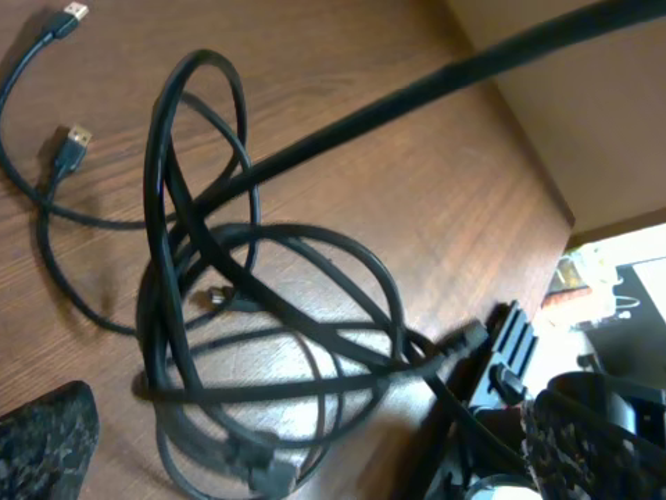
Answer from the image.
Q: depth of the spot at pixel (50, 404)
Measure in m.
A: ~0.079 m
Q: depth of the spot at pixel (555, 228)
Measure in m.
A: ~0.744 m
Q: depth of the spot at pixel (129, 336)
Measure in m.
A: ~0.276 m
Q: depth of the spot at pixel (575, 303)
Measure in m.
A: ~2.330 m
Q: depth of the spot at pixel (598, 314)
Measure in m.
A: ~2.312 m
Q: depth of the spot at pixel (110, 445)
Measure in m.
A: ~0.251 m
